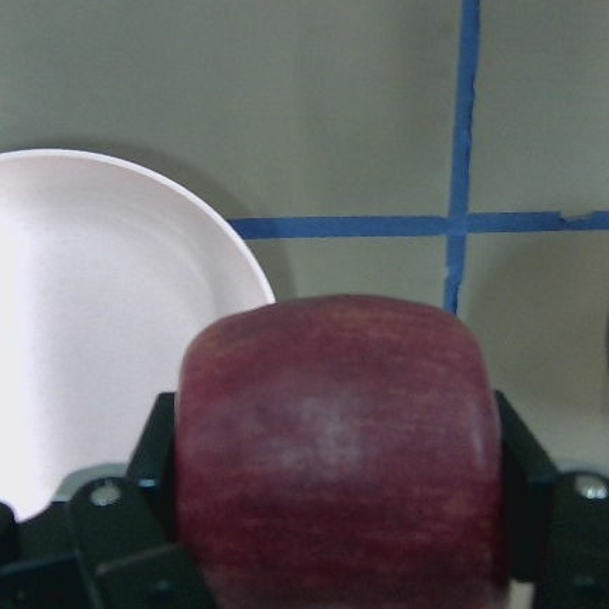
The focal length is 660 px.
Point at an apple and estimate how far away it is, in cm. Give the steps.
Position in the image: (340, 475)
Opposite edges: (176, 451), (499, 451)
Span in the image = 499 - 176 = 323 px
Actual span ≈ 6.0 cm
Depth = focal length · actual span / span in the image = 660 · 6.0 / 323 = 12.3 cm
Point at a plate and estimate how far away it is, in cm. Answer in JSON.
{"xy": [9, 317], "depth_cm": 29.9}
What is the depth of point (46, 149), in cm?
29.3
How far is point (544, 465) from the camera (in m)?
0.12
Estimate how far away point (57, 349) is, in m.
0.30
